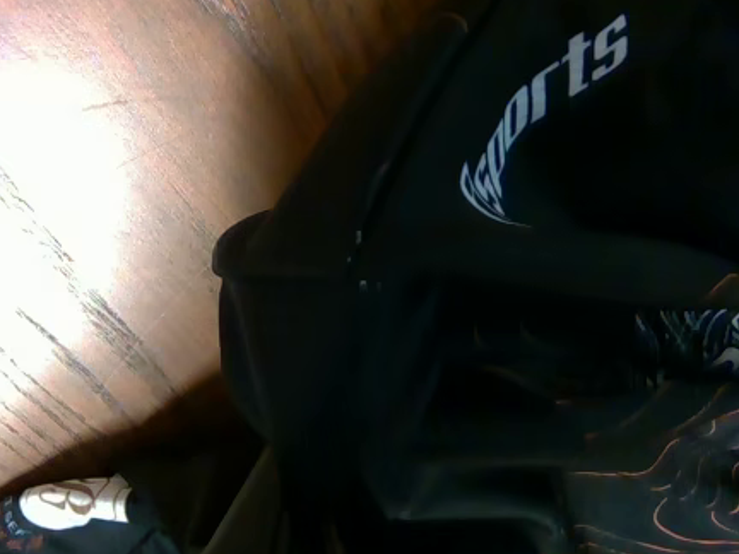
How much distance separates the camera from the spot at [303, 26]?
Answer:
125 millimetres
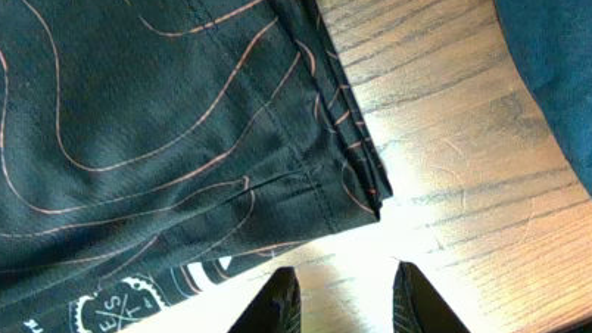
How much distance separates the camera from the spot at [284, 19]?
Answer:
158 millimetres
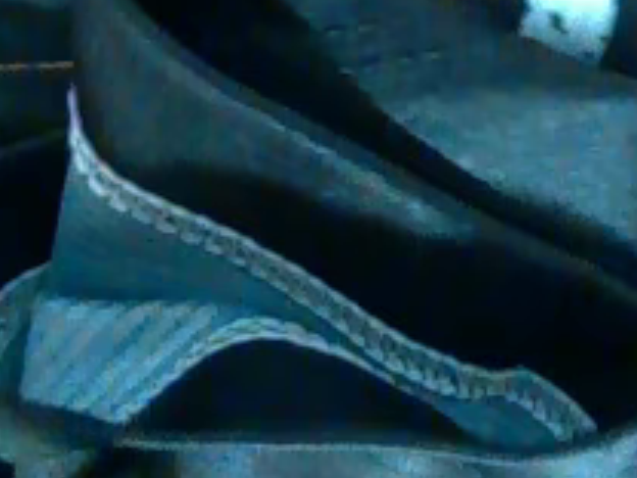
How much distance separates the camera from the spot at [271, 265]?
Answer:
87 millimetres
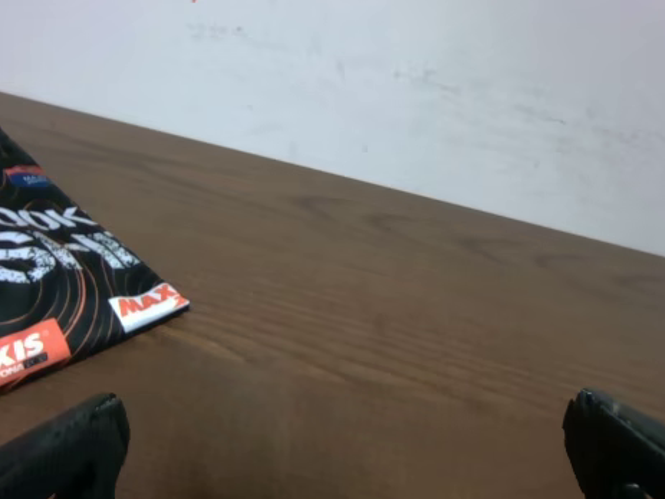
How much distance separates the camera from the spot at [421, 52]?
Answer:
529 millimetres
